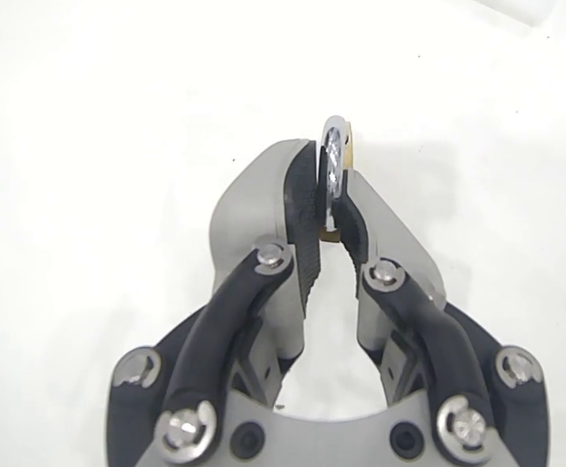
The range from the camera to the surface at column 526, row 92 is 146 millimetres.
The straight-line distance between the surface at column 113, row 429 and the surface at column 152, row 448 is 13 millimetres.
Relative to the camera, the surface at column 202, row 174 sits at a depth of 181 millimetres.
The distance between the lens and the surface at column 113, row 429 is 76 millimetres.
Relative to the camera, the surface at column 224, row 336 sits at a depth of 80 millimetres.
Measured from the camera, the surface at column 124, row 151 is 187 millimetres away.
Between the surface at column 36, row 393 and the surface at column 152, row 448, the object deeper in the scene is the surface at column 36, row 393.
